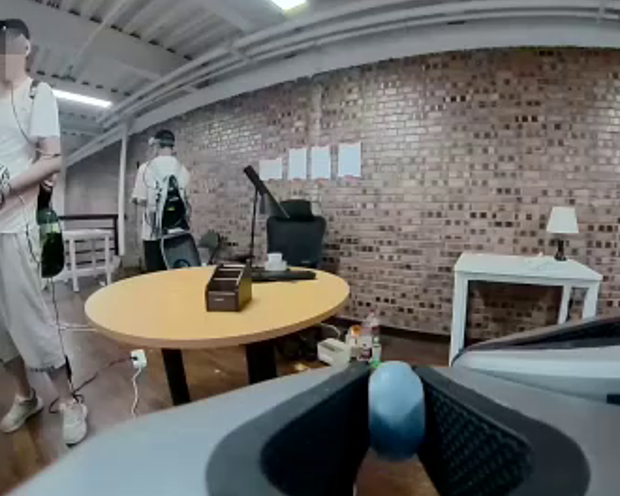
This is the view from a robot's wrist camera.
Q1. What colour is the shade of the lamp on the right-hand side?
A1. White

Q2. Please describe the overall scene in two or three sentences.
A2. The photo shows an indoor room with a patterned brick wall, a dark wooden floor and exposed pipes along the ceiling. A round table with a dark compartmented box on it stands near the centre, and a white side table with a lamp is on the right. Two people in light-coloured tops are on the left, one of them facing away and wearing a backpack.

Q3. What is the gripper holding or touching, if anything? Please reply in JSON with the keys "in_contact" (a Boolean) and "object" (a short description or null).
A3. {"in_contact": true, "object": "a rounded blue object"}

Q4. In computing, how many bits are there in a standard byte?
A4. Eight bits

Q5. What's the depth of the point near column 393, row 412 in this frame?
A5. 0.09 metres

